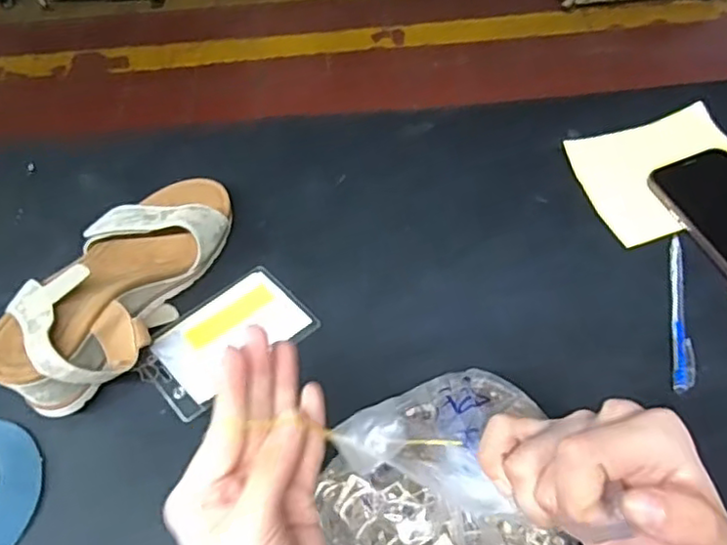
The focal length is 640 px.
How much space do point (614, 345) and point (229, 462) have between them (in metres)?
0.309

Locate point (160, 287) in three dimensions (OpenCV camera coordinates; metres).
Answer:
(-0.157, 0.012, 0.497)

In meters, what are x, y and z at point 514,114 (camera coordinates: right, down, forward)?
(0.144, -0.150, 0.609)

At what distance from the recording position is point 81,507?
0.430m

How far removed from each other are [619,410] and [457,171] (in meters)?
0.339

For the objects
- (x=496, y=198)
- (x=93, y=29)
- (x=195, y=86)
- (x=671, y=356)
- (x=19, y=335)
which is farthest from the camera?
(x=93, y=29)

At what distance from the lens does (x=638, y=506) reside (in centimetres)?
22.5

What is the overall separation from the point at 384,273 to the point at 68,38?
1791 mm

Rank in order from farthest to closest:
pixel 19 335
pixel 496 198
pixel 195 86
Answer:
pixel 195 86 > pixel 496 198 > pixel 19 335

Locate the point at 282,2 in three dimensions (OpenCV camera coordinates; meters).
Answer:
(-0.248, -0.831, 1.967)

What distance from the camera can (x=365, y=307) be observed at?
1.632 ft

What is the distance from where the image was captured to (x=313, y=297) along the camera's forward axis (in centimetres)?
51.0

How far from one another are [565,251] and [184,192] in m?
0.325

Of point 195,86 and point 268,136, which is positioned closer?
point 268,136

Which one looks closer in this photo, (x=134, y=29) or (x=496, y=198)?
(x=496, y=198)

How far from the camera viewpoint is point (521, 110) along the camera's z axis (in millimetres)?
610

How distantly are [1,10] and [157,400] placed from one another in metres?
1.897

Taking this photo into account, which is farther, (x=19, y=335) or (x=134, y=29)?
(x=134, y=29)

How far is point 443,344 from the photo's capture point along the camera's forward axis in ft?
1.569

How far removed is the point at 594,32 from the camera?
1.848 meters

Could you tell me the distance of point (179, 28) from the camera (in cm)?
197.3

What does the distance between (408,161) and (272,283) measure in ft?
0.571

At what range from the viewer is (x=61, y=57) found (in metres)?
1.824
